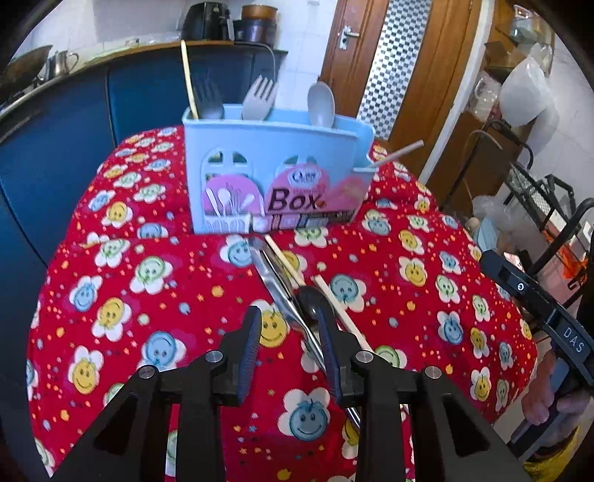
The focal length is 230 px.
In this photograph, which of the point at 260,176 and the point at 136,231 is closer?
the point at 260,176

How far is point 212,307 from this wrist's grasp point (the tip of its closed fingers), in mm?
72

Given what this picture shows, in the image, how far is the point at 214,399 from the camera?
0.058 m

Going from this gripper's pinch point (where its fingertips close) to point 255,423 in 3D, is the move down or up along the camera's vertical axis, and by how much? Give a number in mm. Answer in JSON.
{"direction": "down", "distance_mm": 75}

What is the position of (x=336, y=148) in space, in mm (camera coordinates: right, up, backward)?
(38, 91, -179)

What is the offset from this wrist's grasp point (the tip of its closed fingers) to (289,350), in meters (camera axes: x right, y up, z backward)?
(-0.001, -0.035, -0.025)

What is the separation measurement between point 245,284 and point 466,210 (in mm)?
799

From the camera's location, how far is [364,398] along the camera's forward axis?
0.200 ft

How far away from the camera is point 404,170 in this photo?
0.402 metres

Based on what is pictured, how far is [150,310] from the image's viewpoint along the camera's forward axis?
6.02 inches

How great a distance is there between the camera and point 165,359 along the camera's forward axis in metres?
0.133

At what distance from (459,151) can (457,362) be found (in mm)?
1365

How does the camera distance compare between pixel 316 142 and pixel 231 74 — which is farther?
pixel 231 74

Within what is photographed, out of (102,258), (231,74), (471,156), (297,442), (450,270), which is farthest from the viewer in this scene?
(231,74)

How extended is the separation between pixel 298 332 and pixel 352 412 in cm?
7.4

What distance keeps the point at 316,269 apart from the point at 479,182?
36.47 inches

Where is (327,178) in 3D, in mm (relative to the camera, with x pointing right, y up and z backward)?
(33, 70, -202)

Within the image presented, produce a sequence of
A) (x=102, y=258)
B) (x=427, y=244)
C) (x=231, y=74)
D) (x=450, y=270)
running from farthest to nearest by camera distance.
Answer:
(x=231, y=74)
(x=427, y=244)
(x=450, y=270)
(x=102, y=258)

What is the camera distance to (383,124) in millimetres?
1257

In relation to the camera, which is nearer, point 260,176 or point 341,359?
point 341,359

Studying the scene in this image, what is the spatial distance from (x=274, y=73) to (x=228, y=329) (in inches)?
62.86

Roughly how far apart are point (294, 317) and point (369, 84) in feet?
5.009

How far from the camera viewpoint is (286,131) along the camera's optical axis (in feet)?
0.513

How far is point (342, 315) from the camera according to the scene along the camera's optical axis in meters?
0.174

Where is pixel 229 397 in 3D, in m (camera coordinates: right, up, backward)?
(-0.020, -0.046, -0.061)

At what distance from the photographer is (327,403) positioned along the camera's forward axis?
133 mm

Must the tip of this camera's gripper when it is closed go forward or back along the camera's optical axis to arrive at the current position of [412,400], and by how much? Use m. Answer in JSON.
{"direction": "back", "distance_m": 0.070}
